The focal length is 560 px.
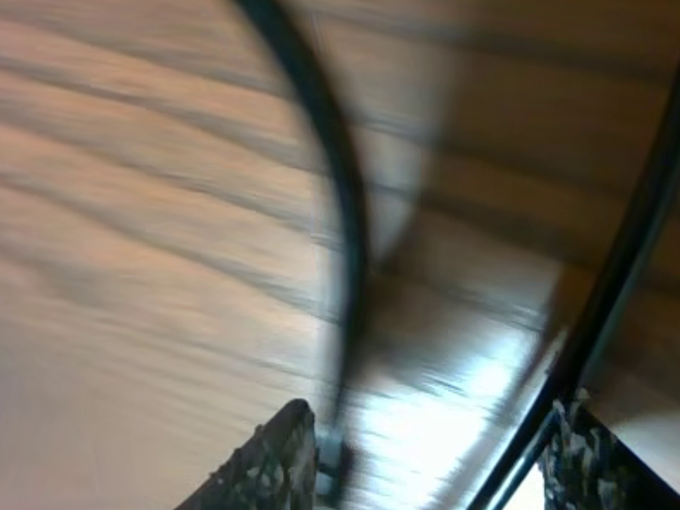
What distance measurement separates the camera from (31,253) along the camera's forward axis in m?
0.131

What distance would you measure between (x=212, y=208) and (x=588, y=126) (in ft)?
0.217

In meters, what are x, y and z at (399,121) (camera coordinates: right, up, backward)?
(0.009, 0.020, -0.084)

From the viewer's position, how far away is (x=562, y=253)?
0.264 ft

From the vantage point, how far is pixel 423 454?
107mm

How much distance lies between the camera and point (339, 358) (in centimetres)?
10.6

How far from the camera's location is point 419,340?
9.7cm

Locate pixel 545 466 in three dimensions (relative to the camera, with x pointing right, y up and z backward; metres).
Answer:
(0.035, -0.037, -0.092)

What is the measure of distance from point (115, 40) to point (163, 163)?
22mm

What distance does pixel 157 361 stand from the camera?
12.8 centimetres

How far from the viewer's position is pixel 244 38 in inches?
3.52

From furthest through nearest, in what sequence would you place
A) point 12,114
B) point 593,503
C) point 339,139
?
1. point 12,114
2. point 339,139
3. point 593,503

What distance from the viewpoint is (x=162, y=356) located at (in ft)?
0.415

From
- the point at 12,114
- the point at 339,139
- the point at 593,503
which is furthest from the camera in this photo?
the point at 12,114

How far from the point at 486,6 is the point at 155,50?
0.056 m

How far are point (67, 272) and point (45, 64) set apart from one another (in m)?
0.043

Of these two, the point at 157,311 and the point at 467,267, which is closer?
the point at 467,267

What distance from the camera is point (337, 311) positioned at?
4.02 inches

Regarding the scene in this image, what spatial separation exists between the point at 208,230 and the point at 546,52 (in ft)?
0.219

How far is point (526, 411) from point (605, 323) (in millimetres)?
22

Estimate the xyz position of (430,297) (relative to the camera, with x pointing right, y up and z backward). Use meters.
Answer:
(0.015, -0.007, -0.093)

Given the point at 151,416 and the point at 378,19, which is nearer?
the point at 378,19

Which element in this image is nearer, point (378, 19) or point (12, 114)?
point (378, 19)
